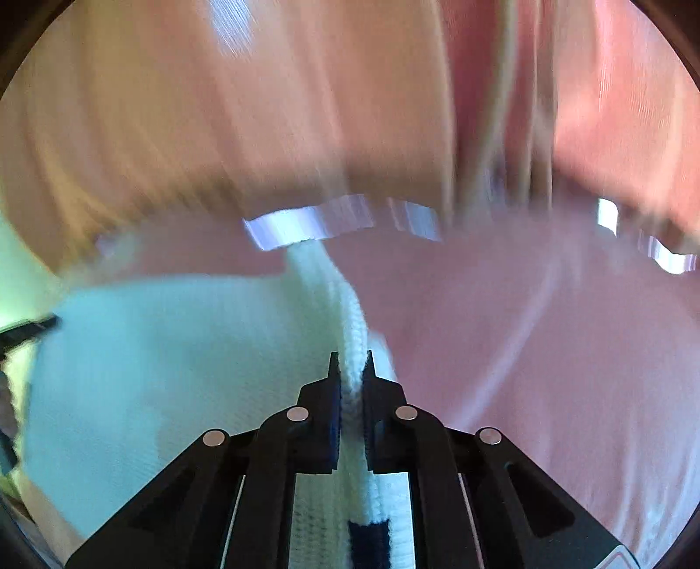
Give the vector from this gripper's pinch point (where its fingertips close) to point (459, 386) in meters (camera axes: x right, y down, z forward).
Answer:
(0.075, 0.030, 0.043)

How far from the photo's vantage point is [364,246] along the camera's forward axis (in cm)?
27.4

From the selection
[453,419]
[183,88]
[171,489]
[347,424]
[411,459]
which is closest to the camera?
[171,489]

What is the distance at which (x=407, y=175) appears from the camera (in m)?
0.264

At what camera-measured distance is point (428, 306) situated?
8.56 inches

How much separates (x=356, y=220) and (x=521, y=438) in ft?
0.879

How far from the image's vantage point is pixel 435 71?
6.60 inches

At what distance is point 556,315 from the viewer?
7.48 inches

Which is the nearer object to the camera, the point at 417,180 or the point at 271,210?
the point at 417,180

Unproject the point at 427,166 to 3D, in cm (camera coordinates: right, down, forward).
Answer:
(7.8, -12.6, 24.8)

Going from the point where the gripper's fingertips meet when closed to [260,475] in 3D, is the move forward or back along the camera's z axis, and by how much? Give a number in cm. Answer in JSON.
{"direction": "back", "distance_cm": 7.6}

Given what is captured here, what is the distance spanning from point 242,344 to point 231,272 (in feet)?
0.416

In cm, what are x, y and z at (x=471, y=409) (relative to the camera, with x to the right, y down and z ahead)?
(8.3, 8.0, 16.1)

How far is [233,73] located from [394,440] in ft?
0.996

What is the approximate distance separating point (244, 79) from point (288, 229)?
18.3cm

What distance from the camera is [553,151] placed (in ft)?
0.779

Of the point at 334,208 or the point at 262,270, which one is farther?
the point at 334,208

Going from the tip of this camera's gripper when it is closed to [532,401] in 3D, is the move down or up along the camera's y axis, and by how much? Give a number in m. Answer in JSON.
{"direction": "down", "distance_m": 0.043}

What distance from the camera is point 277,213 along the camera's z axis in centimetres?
31.5

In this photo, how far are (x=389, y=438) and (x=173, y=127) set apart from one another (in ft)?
1.327

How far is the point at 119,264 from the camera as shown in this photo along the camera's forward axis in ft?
1.135

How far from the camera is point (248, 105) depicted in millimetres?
210

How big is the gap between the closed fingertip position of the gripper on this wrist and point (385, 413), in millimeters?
48

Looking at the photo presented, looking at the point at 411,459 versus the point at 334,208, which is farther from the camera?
the point at 334,208

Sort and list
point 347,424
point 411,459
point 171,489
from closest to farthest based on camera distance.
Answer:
point 171,489
point 411,459
point 347,424

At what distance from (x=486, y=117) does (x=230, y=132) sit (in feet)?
0.852

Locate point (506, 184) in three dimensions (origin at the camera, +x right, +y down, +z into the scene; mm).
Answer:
(204, -139, 292)
